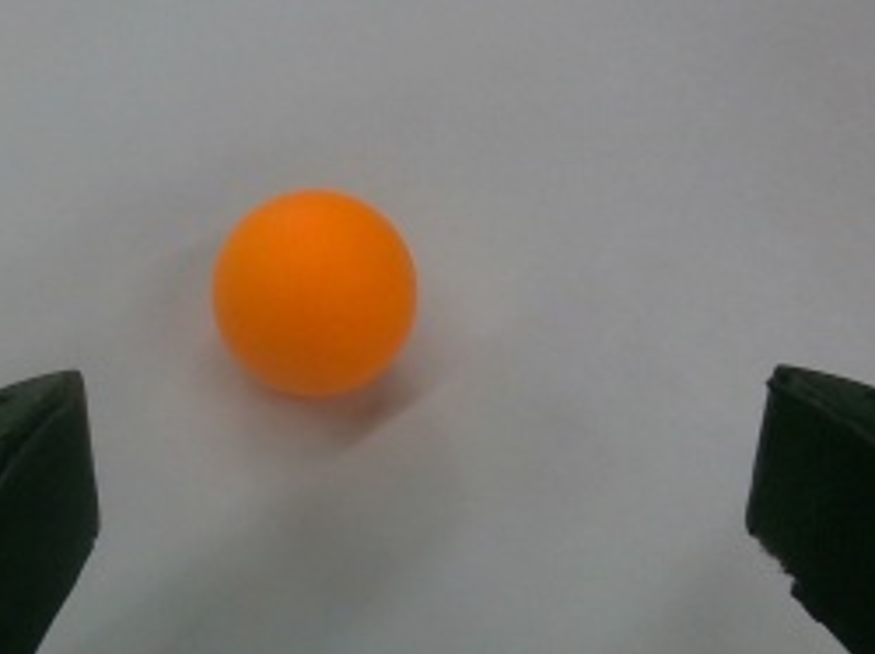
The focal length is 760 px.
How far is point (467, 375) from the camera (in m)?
0.170
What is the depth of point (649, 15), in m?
0.253
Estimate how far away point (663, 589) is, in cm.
14.9
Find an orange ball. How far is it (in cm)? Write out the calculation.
Location: (313, 278)
Endpoints: (315, 190), (315, 396)
Apparent span = 396 − 190 = 206 px
True span ≈ 3.9 cm
Depth = focal length × true span / apparent span = 760 × 3.9 / 206 = 14.4 cm
